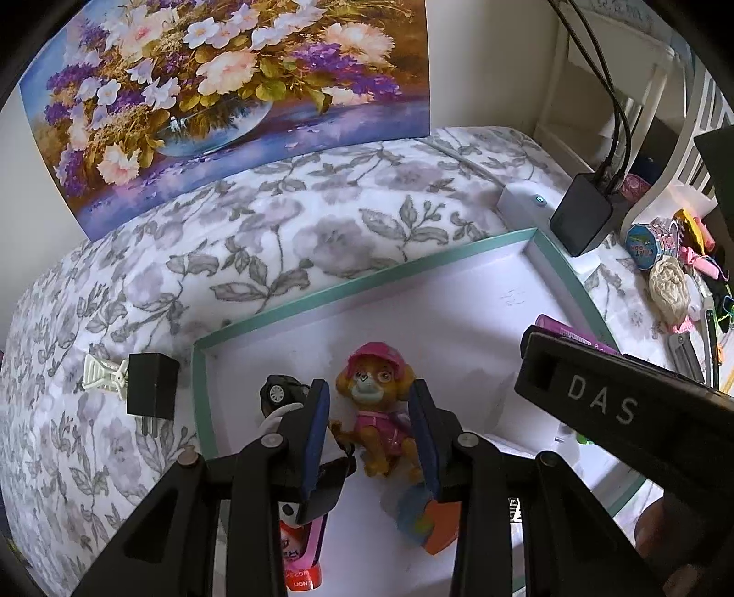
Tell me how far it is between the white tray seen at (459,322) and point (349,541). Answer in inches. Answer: About 6.6 in
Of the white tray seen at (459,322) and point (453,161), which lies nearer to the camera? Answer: The white tray seen at (459,322)
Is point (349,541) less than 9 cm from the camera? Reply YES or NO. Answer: NO
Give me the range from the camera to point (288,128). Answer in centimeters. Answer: About 28.5 cm
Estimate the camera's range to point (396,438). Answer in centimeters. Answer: About 14.3 cm
